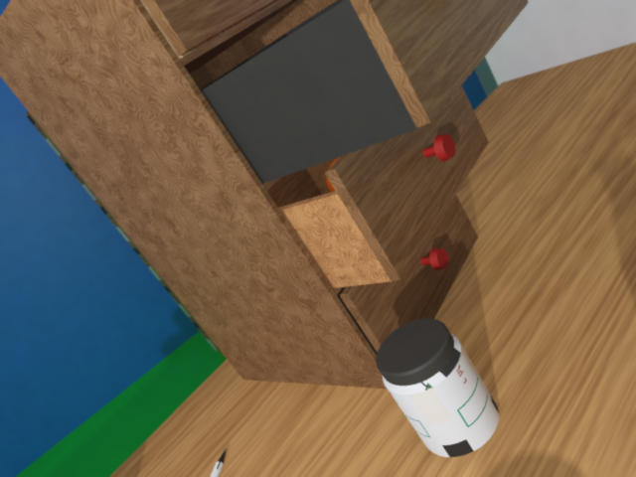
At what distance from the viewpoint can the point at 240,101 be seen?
1.520 ft

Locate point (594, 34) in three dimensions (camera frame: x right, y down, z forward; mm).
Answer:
(568, -419, 1104)

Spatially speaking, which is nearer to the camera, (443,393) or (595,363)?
(443,393)

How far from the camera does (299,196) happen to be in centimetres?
81.4

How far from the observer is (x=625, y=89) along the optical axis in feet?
2.982

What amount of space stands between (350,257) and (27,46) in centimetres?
40.0

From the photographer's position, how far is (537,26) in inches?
46.14

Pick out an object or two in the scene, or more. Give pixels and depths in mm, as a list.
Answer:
- jar [437, 388]: 438 mm

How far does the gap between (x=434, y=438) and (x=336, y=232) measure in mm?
202

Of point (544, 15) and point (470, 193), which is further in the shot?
point (544, 15)

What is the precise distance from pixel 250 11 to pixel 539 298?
1.394 feet

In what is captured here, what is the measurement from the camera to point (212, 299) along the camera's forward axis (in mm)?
690

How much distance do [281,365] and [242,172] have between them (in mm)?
303

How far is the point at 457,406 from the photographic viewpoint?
1.469 ft

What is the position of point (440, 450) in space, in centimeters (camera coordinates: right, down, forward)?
(10.8, 18.7, 47.3)

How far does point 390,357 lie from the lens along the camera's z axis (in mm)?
467

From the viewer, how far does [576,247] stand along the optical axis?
629mm

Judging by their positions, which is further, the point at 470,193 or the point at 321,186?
the point at 470,193
